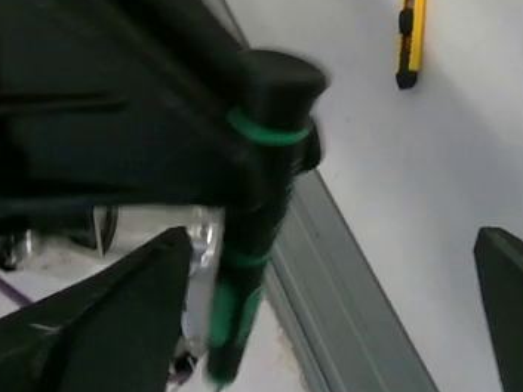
end effector tip to the grey metal rail at (360, 352) distance - 0.23 m
the screwdriver at (245, 221) horizontal side vs hand - Left
